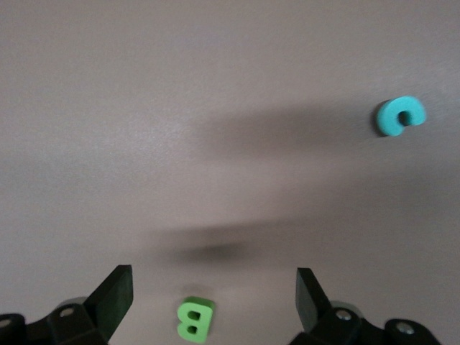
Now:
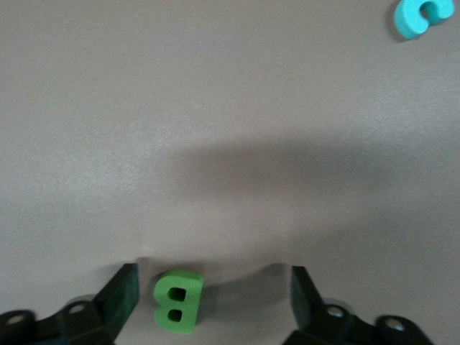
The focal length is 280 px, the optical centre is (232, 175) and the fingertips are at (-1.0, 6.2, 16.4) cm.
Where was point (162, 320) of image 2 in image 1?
[183, 332]
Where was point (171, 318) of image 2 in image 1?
[189, 331]
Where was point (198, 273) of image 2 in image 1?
[210, 300]
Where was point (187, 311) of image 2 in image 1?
[201, 328]
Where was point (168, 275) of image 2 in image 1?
[188, 302]
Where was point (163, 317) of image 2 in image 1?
[184, 330]
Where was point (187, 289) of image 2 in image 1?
[201, 312]
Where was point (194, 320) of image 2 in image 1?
[206, 333]
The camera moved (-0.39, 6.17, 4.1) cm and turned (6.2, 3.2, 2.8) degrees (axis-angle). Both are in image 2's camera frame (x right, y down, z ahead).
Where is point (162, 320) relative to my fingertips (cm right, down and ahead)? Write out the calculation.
In image 1: (183, 332)
Lens distortion: small
With the camera's turn undone = (183, 332) rotated by (-6.2, -3.2, -2.8) degrees = (172, 380)
Shift in y = 380 - 320 = 60 px
Pixels from centre = 380 - 175 = 205 px
Depth = (focal length × move down - pixels from centre × move ahead) / shift = (280 × 6.17 - 205 × 4.1) / 60 = (1727.6 - 840.5) / 60 = 887.1 / 60 = 14.8 cm
Right of the camera = (x - centre x) × depth / focal length = (162 - 232) × 14.8 / 280 = -3.7 cm
Down from the camera = (y - centre y) × depth / focal length = (320 - 175) × 14.8 / 280 = 7.7 cm
Offset = (right, down, depth) - fingertips = (-3.7, 7.7, 14.8) - (-1.0, 6.2, 16.4) = (-2.7, 1.5, -1.6) cm
Would the fingertips close on that exact spot? maybe
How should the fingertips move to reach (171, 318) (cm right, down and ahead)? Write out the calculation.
In image 1: (189, 331)
Lens distortion: small
With the camera's turn undone = (189, 331) rotated by (-6.2, -3.2, -2.8) degrees = (178, 378)
Shift in y = 378 - 318 = 60 px
Pixels from centre = 378 - 175 = 203 px
Depth = (focal length × move down - pixels from centre × move ahead) / shift = (280 × 6.17 - 203 × 4.1) / 60 = (1727.6 - 832.3) / 60 = 895.3 / 60 = 14.9 cm
Right of the camera = (x - centre x) × depth / focal length = (171 - 232) × 14.9 / 280 = -3.2 cm
Down from the camera = (y - centre y) × depth / focal length = (318 - 175) × 14.9 / 280 = 7.6 cm
Offset = (right, down, depth) - fingertips = (-3.2, 7.6, 14.9) - (-1.0, 6.2, 16.4) = (-2.2, 1.4, -1.5) cm
Would the fingertips close on that exact spot? maybe
